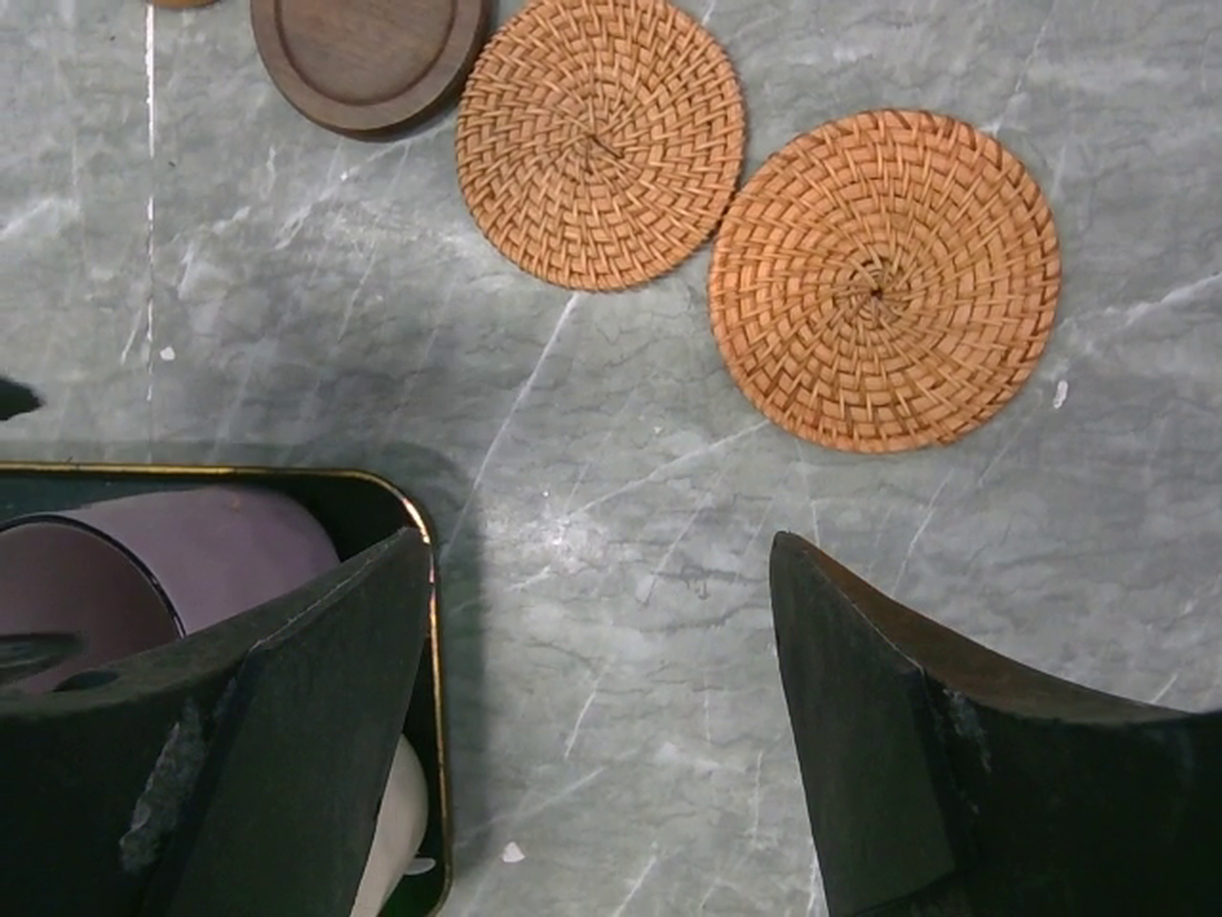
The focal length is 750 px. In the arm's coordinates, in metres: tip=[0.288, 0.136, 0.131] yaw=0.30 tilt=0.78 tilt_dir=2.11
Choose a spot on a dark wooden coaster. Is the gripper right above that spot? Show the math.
Dark wooden coaster: at (358, 65)
Where the gripper would land: (690, 469)
Error right in the picture ≈ -0.117 m
Error up in the picture ≈ 0.140 m
Picture right, in the arm's axes = (cos(yaw), sin(yaw)) = (cos(0.30), sin(0.30)) = (0.955, 0.296)
Picture up, in the arm's axes = (-sin(yaw), cos(yaw)) = (-0.296, 0.955)
Move = error right × picture right + error up × picture up = -0.117 × (0.955, 0.296) + 0.140 × (-0.296, 0.955) = (-0.153, 0.099) m
New position = tip + move = (0.288, 0.136) + (-0.153, 0.099) = (0.135, 0.235) m
Length of the move = √((-0.153)² + 0.099²) = 0.182 m
Lined up (within 0.02 m)? 0.182 ≥ 0.02, so no
